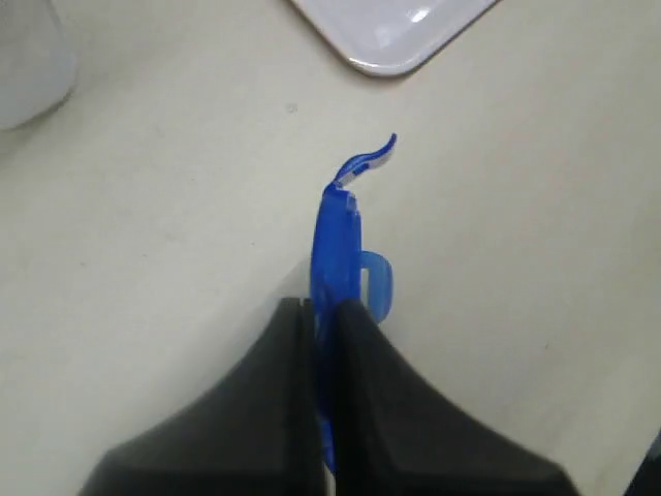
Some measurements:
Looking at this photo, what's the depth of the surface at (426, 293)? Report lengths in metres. ~0.267 metres.
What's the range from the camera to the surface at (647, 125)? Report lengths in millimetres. ~313 millimetres.
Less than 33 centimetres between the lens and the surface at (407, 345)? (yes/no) Yes.
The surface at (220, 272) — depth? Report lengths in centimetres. ~25.0 centimetres.
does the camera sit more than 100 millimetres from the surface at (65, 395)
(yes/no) Yes.
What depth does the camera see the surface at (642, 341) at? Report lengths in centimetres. ~28.4 centimetres.
